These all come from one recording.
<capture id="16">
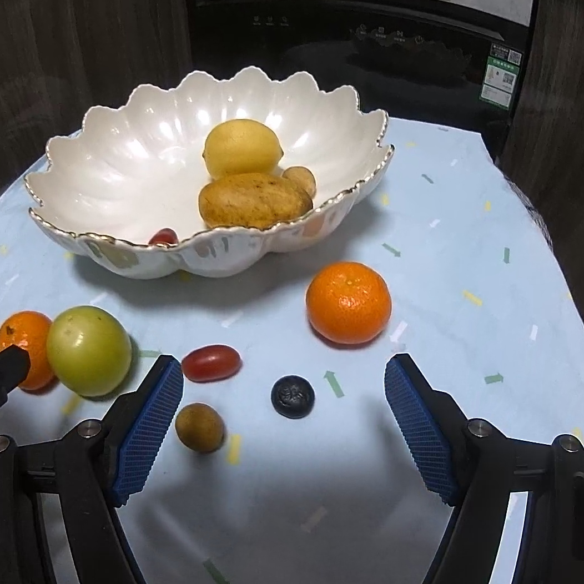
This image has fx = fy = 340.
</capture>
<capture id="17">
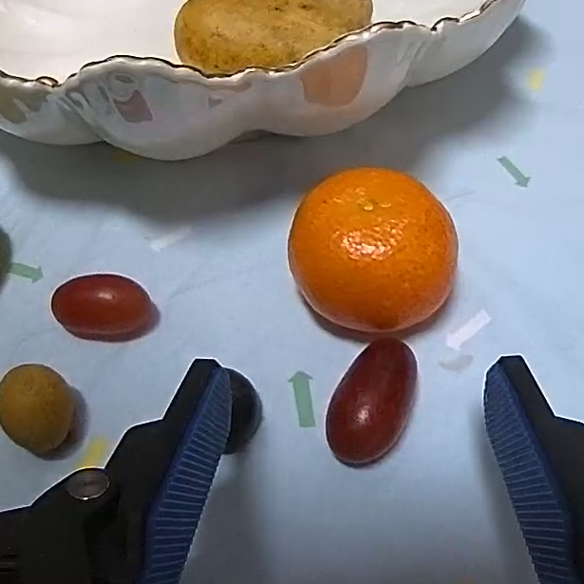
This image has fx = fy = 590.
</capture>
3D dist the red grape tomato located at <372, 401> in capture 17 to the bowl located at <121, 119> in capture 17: 10 cm
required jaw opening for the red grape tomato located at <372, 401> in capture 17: 2 cm
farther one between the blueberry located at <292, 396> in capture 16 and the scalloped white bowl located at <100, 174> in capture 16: The scalloped white bowl
